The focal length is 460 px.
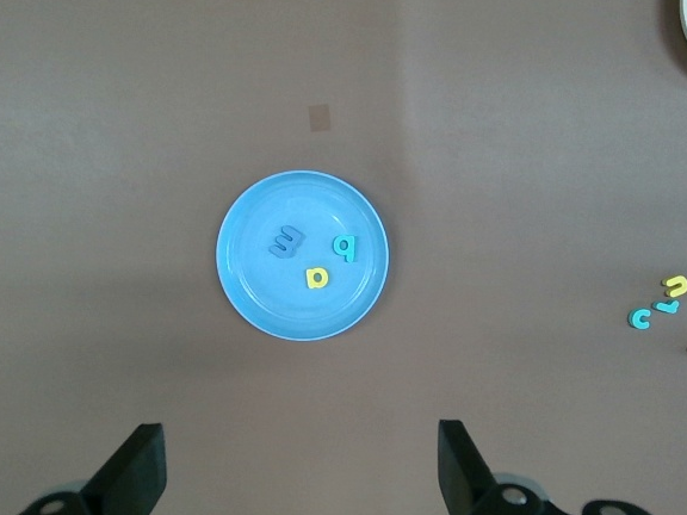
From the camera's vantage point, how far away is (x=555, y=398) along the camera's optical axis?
584 mm

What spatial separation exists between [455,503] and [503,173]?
477 mm

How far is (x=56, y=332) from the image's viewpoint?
0.560m

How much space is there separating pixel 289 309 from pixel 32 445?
378 mm

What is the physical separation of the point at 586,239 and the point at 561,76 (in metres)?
0.193

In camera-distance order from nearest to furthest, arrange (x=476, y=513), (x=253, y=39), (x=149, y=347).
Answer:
(x=476, y=513) < (x=253, y=39) < (x=149, y=347)

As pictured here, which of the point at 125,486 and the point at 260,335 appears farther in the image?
the point at 260,335

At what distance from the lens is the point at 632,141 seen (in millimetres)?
547

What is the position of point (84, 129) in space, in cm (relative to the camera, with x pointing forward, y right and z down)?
(53.1, -30.5, -15.1)

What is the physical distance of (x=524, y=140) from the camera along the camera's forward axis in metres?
0.544

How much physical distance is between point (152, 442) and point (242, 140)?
447 millimetres

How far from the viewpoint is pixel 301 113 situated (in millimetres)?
534

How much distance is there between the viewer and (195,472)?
23.10 inches

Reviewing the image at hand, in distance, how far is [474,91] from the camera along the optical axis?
0.535 m

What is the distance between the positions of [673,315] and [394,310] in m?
0.344

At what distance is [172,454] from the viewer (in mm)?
583

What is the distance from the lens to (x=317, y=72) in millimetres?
529

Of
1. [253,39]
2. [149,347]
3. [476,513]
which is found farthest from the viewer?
[149,347]

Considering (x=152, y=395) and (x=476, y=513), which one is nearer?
(x=476, y=513)

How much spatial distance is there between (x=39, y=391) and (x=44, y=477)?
0.116m

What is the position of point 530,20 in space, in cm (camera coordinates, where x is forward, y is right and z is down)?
(52.8, 21.3, -27.1)

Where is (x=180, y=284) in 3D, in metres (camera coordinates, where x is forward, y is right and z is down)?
(0.556, -0.198, 0.033)
